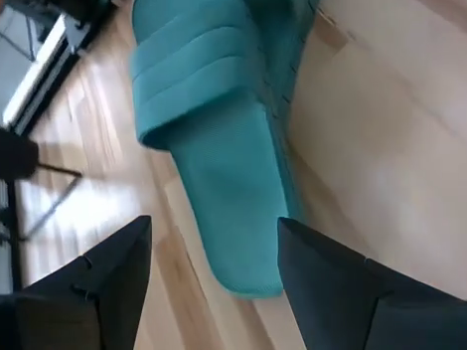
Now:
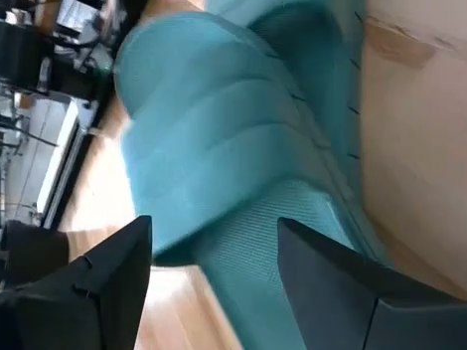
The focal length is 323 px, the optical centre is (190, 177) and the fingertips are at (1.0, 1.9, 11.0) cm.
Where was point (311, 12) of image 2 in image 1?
out of view
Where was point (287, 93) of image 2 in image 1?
[254, 44]
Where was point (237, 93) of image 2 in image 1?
[222, 35]
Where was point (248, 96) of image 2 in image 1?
[229, 38]
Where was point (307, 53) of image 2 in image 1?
[274, 24]
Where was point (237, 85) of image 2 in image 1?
[223, 29]
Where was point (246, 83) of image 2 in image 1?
[229, 28]
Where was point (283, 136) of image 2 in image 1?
[245, 65]
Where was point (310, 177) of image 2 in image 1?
[257, 92]
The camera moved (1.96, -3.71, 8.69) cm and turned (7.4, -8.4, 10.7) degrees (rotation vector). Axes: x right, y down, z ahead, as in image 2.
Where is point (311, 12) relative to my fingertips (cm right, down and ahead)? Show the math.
In image 1: out of view, so can't triangulate
Depth by eye ≈ 18.2 cm
Right of the camera = (x - centre x) × depth / focal length = (311 - 190) × 18.2 / 323 = 6.8 cm
Down from the camera = (y - centre y) × depth / focal length = (12 - 177) × 18.2 / 323 = -9.3 cm
Offset = (right, down, depth) - fingertips = (6.8, -9.3, 18.2) - (1.0, 1.9, 11.0) = (5.8, -11.2, 7.2) cm
If I closed now, would that point be between the fingertips? no
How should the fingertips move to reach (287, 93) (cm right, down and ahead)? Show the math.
In image 1: (254, 44)
Lens distortion: small, but the point shifts too little to triangulate reliably
Depth by eye ≈ 16.8 cm
Right of the camera = (x - centre x) × depth / focal length = (287 - 190) × 16.8 / 323 = 5.0 cm
Down from the camera = (y - centre y) × depth / focal length = (93 - 177) × 16.8 / 323 = -4.4 cm
Offset = (right, down, depth) - fingertips = (5.0, -4.4, 16.8) - (1.0, 1.9, 11.0) = (4.0, -6.3, 5.8) cm
If I closed now, would that point be between the fingertips? no
